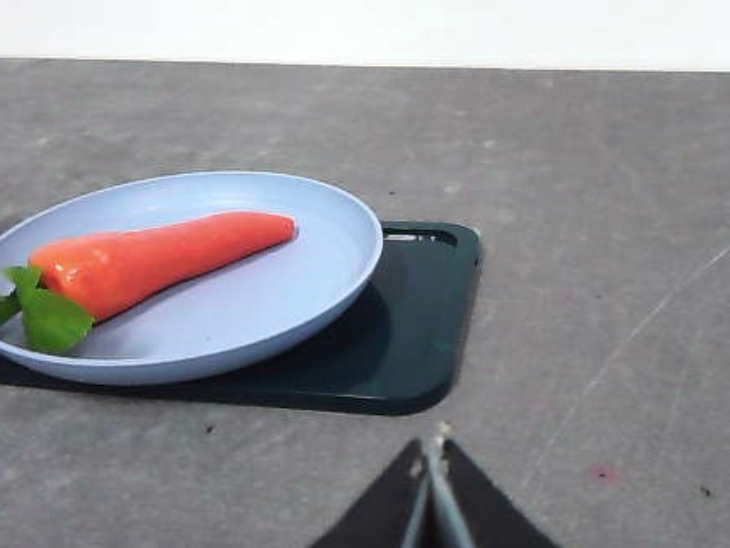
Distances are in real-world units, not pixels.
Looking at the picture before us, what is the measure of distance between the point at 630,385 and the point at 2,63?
0.758 meters

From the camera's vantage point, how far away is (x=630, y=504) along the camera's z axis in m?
0.270

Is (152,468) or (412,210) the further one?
(412,210)

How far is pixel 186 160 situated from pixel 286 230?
0.180m

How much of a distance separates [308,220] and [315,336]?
10.1 cm

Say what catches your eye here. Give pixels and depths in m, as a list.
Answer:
- carrot [153, 262]: 0.383 m
- pale blue plate [279, 291]: 0.399 m

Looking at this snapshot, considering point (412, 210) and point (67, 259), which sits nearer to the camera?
point (67, 259)

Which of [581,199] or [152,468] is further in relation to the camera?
[581,199]

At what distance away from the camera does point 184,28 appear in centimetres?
81.3

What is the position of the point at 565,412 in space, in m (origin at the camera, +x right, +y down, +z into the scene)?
(0.084, 0.058, 0.315)

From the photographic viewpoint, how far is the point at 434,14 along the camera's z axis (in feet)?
2.445

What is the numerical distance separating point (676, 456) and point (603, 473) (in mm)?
31

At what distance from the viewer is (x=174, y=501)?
0.953 ft

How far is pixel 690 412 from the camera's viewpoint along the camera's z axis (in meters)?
0.308

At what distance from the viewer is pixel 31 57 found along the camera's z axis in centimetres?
86.7

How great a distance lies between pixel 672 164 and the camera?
528 mm

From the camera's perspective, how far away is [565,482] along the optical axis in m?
0.282

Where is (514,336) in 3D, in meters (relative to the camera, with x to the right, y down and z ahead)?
(0.072, 0.030, 0.365)
